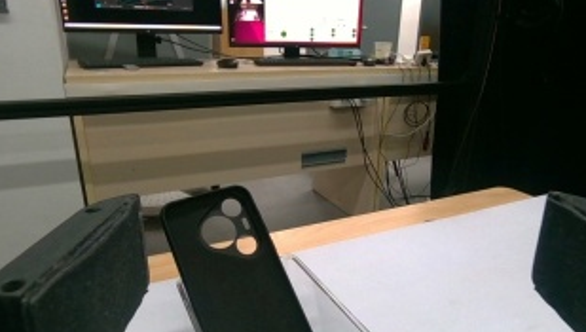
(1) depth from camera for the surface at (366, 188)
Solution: 1.92 metres.
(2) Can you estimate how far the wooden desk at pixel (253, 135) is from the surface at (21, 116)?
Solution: 0.77 metres.
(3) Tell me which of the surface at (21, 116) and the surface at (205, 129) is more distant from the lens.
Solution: The surface at (205, 129).
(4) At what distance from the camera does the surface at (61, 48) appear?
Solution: 1.24 metres.
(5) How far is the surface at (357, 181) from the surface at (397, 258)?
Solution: 1.49 metres.
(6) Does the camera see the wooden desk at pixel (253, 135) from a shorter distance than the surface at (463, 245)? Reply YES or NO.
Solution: NO.
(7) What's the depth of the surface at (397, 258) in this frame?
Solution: 0.48 metres.
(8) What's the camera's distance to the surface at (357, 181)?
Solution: 1.96 metres.
